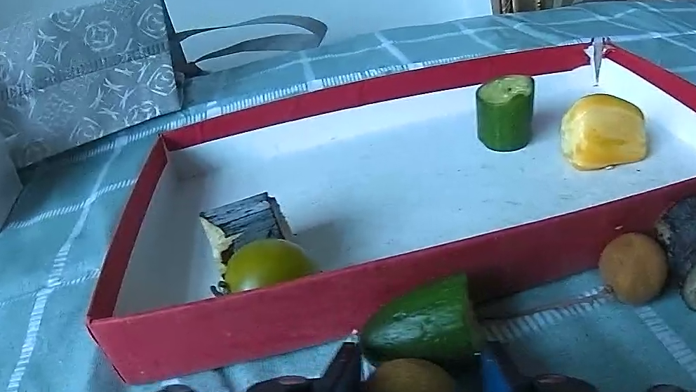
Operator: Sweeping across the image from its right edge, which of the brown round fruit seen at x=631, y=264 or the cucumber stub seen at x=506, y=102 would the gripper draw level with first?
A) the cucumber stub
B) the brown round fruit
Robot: B
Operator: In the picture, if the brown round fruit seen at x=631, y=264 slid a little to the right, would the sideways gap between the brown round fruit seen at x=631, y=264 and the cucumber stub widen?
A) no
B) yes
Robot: B
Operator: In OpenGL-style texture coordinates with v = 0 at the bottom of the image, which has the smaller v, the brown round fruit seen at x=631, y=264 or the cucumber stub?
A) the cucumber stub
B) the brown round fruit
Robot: B
